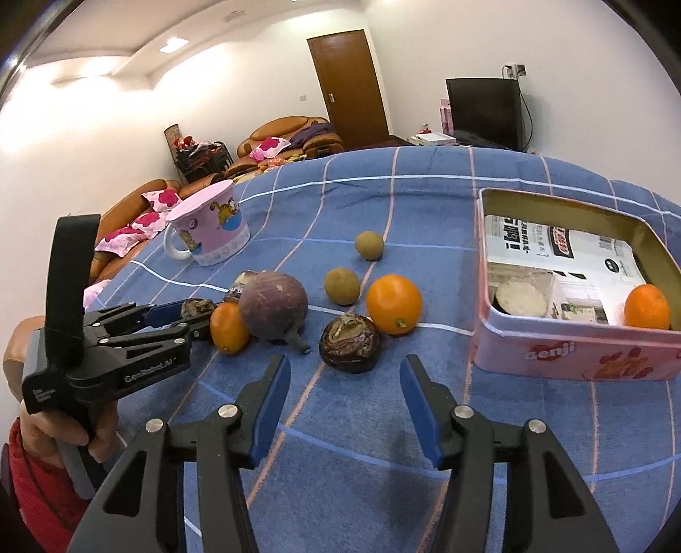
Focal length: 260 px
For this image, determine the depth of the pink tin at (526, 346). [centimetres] around 10.5 centimetres
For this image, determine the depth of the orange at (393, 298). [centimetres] around 15.4 centimetres
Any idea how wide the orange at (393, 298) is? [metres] around 0.035 metres
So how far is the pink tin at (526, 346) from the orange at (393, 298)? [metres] around 0.081 metres
